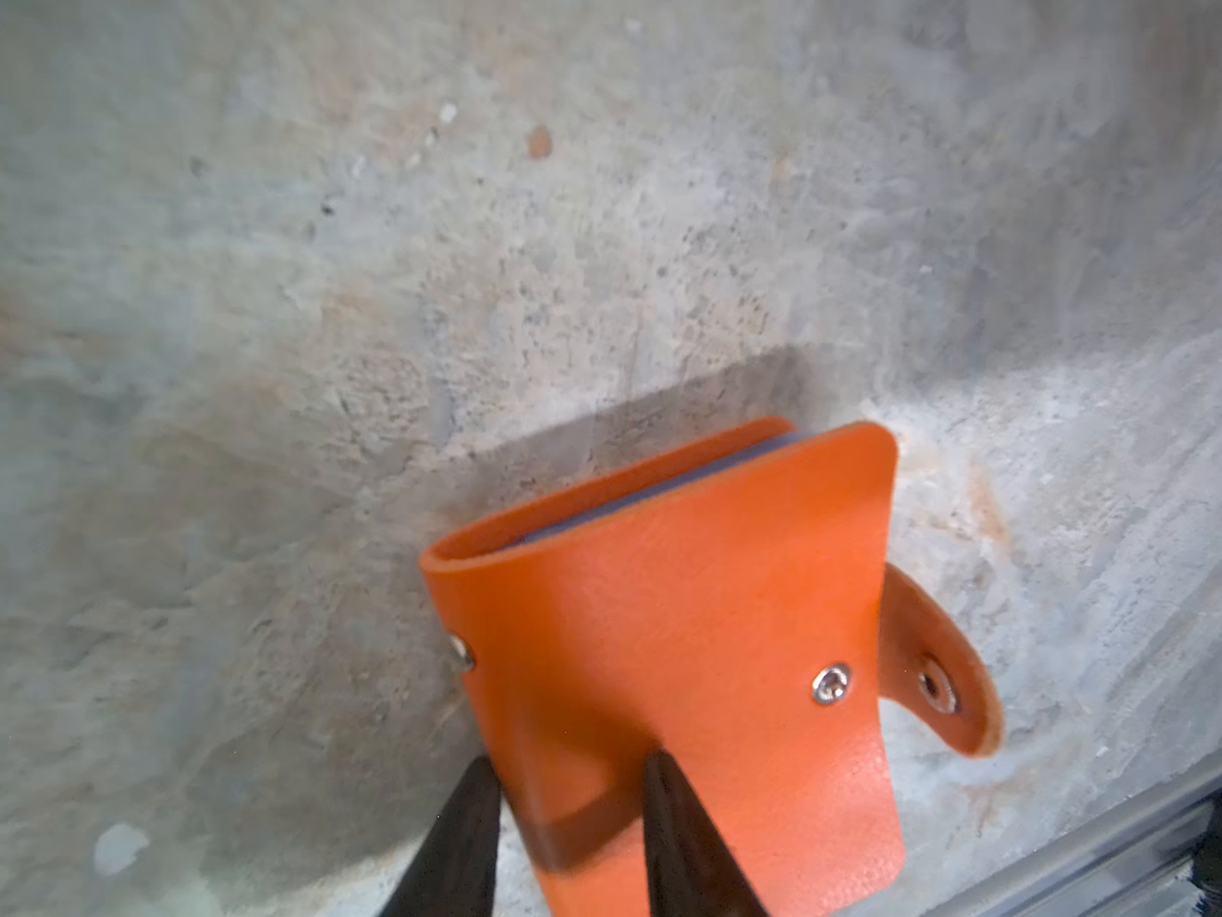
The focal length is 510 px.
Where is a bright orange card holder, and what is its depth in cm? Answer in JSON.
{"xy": [664, 628], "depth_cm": 8.0}
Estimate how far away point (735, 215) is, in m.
0.082
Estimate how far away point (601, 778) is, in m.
0.086
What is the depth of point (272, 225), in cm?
6.4
